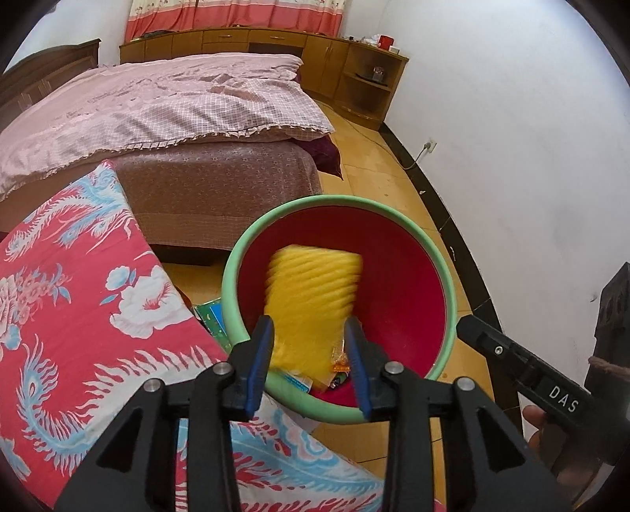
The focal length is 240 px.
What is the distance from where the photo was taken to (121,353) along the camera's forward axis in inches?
4.70

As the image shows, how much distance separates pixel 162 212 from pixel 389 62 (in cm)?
223.4

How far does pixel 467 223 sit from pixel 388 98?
4.715 feet

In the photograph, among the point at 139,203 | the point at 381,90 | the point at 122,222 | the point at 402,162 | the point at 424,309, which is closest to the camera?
the point at 122,222

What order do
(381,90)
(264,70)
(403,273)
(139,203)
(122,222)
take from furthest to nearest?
(381,90) > (264,70) > (139,203) > (403,273) > (122,222)

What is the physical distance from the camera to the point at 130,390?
10.7cm

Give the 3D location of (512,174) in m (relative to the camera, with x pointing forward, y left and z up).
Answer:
(0.729, -0.862, 0.371)

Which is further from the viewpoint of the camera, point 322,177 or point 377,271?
point 322,177

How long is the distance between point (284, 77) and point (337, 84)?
62.05 inches

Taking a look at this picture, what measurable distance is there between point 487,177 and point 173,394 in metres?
1.271

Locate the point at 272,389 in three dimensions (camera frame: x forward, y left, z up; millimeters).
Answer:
(145, 27, -86)

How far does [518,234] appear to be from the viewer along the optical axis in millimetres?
718

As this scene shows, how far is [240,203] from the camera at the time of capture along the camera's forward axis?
0.557 metres

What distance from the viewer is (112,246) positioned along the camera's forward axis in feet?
0.543

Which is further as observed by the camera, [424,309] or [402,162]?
[402,162]

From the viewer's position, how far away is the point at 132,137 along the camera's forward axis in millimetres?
417

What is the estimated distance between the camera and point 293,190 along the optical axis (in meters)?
0.572

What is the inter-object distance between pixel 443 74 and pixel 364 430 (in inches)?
74.10

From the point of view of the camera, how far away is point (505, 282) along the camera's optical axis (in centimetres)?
77.9

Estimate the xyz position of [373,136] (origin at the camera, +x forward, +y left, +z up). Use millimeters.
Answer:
(1878, -532, 1088)

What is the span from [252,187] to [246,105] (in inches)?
7.85

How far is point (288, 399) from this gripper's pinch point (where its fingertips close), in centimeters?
6.2

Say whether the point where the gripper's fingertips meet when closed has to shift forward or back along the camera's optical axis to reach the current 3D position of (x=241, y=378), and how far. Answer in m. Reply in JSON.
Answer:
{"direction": "back", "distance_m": 0.056}

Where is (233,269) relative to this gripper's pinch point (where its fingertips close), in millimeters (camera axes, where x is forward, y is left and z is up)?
(65, 65, 28)

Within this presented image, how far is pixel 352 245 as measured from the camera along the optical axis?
1.060 ft

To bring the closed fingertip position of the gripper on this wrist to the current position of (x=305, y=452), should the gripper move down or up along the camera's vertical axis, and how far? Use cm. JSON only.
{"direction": "down", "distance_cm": 8.0}

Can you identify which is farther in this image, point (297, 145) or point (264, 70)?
point (264, 70)
